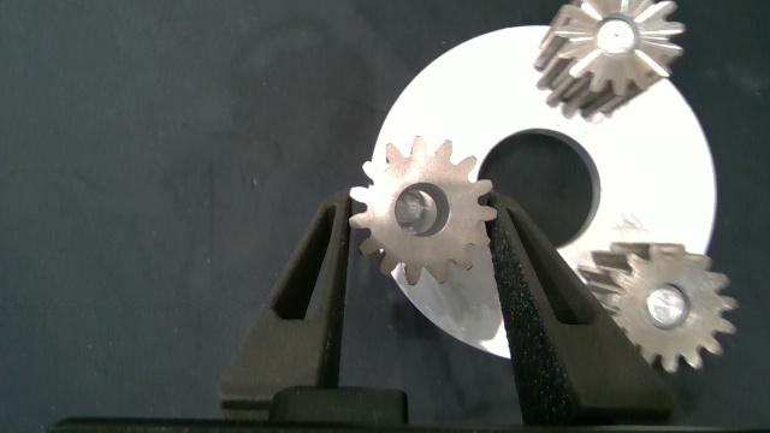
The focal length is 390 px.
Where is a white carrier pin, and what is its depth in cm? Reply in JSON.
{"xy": [665, 304], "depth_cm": 13.2}
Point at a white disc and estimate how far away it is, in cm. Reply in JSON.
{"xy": [656, 181], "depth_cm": 16.0}
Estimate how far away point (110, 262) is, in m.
0.179
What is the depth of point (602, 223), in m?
0.160
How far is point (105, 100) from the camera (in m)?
0.183
